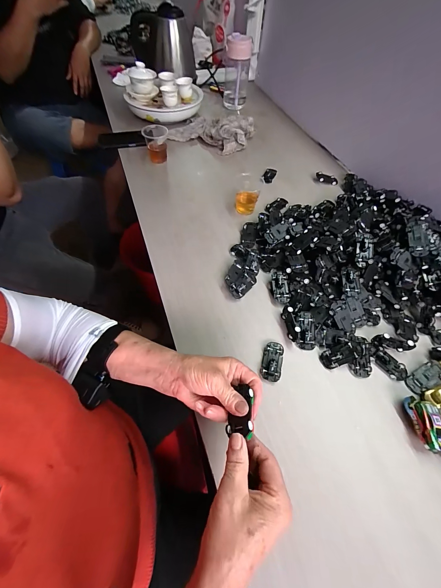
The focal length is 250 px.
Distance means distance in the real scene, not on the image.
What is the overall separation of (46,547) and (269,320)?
14.42 inches

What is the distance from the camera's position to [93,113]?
1096 mm

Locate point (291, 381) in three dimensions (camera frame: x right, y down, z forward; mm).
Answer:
(113, 138, 398)

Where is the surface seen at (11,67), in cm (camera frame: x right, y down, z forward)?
(-76.3, -82.5, 92.0)

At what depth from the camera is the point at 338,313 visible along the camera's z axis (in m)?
0.438

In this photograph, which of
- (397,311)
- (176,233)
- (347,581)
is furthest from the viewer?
(176,233)

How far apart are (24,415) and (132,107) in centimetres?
86.0

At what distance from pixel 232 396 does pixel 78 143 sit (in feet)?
3.953

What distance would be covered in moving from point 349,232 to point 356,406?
0.299m

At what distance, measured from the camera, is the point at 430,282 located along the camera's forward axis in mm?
464

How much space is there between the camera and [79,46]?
1.001 m

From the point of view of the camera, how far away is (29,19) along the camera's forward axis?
82.5 centimetres

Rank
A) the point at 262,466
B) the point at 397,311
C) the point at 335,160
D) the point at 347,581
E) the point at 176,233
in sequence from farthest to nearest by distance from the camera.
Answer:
the point at 335,160, the point at 176,233, the point at 397,311, the point at 347,581, the point at 262,466

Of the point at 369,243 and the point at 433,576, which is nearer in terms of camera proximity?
the point at 433,576

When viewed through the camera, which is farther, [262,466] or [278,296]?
[278,296]

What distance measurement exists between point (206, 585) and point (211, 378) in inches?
6.40

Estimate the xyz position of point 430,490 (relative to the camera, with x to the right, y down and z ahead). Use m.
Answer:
(0.273, 0.255, 0.328)

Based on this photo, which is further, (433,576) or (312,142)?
(312,142)

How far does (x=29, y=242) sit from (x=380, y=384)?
0.967 meters

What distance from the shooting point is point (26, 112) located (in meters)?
0.910

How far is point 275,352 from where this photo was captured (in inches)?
16.43

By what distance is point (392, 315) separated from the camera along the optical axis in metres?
0.458

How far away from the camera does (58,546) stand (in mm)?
188
